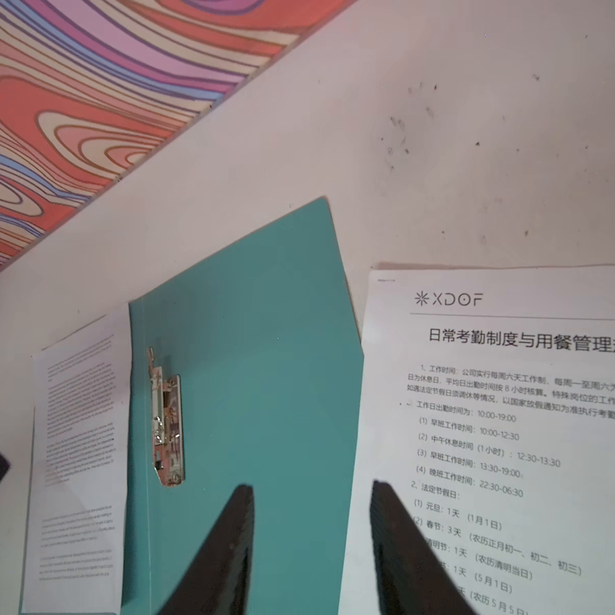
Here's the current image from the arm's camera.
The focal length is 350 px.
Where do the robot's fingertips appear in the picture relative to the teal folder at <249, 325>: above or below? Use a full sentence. The robot's fingertips appear below the teal folder at <249, 325> in the picture.
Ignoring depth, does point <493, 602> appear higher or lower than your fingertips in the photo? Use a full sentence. Point <493, 602> is lower in the photo.
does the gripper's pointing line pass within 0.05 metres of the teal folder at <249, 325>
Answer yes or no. No.
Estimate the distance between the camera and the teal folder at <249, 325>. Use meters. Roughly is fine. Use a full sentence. By my estimate, the teal folder at <249, 325> is 0.33 metres from the camera.
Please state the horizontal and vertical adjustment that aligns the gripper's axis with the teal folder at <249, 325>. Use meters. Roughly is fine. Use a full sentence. The alignment correction needed for the teal folder at <249, 325> in the gripper's frame is 0.05 metres to the left and 0.08 metres down.
